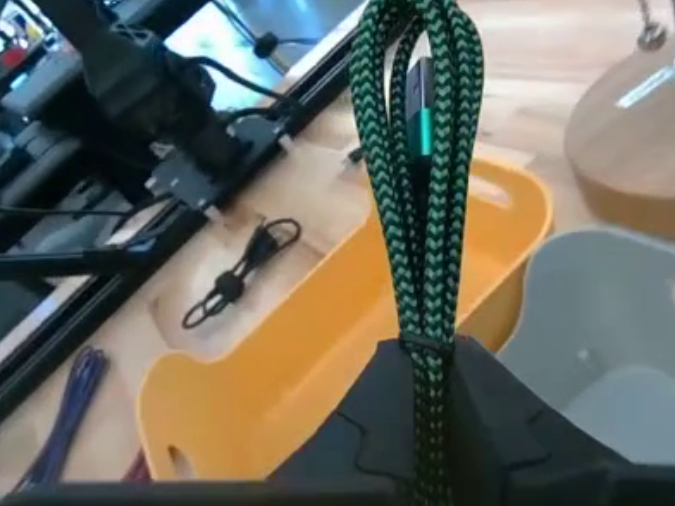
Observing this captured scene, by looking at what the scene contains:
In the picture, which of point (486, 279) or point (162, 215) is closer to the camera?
point (486, 279)

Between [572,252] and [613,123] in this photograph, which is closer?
[572,252]

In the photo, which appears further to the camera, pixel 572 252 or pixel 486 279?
pixel 486 279

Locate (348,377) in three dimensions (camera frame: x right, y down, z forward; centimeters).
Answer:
(0.7, 7.2, 31.7)

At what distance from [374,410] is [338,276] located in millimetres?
256

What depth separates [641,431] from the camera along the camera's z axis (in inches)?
8.23

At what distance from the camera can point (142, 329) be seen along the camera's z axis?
20.25 inches

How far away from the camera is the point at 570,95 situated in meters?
0.39

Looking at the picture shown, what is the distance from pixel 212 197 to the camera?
0.58m

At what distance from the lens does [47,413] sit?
505 millimetres

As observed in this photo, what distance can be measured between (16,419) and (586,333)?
530 mm

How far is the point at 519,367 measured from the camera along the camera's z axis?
0.21m

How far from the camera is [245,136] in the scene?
1.974ft

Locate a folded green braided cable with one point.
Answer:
(421, 229)

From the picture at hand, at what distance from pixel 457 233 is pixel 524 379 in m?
0.14

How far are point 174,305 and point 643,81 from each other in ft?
1.33

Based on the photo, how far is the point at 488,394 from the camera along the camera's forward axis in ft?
0.25

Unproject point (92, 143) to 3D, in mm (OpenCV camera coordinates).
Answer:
(-421, -188, 983)
